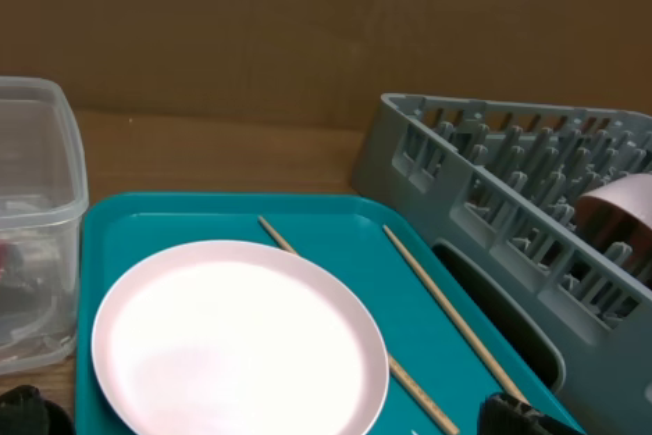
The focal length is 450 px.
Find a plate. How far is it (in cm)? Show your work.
Location: (242, 367)
Edge pixels: (100, 308), (379, 410)
Span in pixels = √((379 - 100)² + (410 - 308)²) = 297 px
Real span ≈ 17.9 cm
Depth = focal length × real span / span in pixels = 450 × 17.9 / 297 = 27.1 cm
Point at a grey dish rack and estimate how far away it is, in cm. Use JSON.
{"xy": [538, 145], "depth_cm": 58.3}
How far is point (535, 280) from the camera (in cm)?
33.2
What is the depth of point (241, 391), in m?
0.272
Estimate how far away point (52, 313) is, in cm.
26.4
